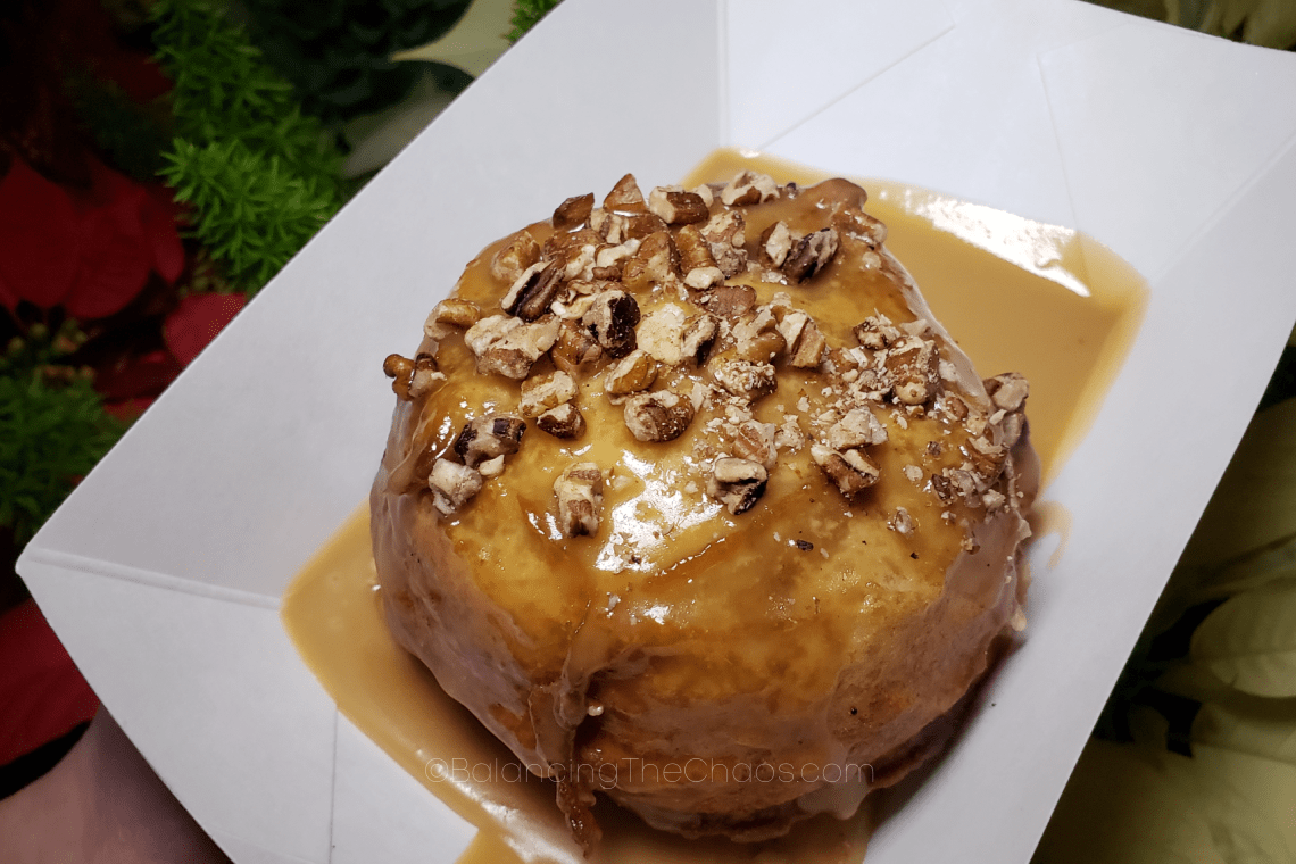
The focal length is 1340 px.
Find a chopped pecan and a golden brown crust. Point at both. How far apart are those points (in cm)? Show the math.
Chopped pecan: pixel (509, 343), depth ≈ 21.2 cm
Golden brown crust: pixel (704, 507), depth ≈ 20.0 cm
Difference in the image plane ≈ 3.9 cm
Depth difference = 21.2 - 20.0 = 1.2 cm
Straight-line distance = √(difference in the image plane² + depth difference²) = √(3.9² + 1.2²) = 4.1 cm
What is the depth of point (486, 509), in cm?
20.7
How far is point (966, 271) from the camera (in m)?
0.28
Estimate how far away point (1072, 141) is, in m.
0.27
